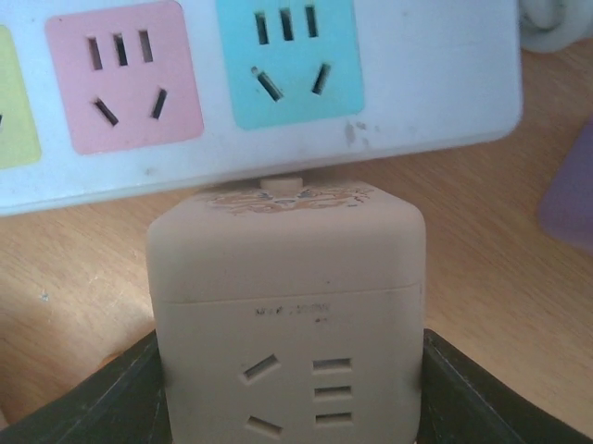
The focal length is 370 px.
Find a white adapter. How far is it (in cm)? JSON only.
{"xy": [287, 284], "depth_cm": 6.6}
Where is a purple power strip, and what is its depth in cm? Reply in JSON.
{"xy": [567, 203], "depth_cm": 12.0}
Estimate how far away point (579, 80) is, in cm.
12.5
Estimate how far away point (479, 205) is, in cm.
13.0
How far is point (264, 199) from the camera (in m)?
0.084
